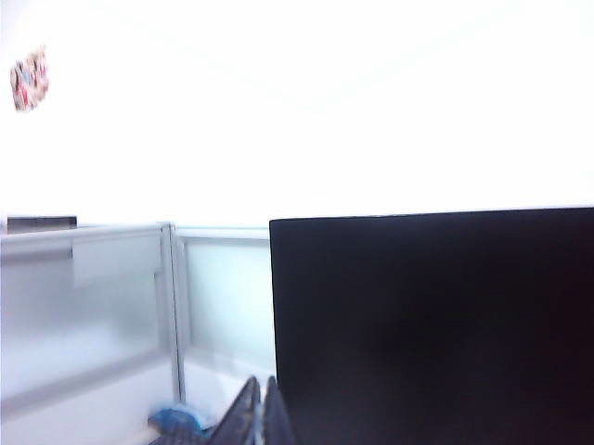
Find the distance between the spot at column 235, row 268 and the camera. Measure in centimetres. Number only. 85.2
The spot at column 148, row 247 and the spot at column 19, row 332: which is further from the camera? spot at column 148, row 247
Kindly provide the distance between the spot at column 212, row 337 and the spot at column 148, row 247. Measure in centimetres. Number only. 23.8
